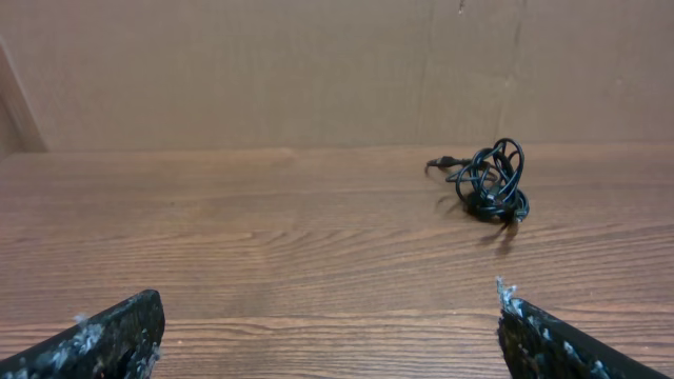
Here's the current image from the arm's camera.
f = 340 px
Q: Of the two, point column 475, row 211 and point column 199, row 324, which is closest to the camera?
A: point column 199, row 324
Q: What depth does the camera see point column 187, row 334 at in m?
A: 0.282 metres
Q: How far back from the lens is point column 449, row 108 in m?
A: 0.596 metres
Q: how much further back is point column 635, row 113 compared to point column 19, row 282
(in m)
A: 0.277 metres
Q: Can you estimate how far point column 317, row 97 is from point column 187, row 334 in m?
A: 0.414 metres
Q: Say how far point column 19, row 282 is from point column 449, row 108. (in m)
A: 0.617 metres
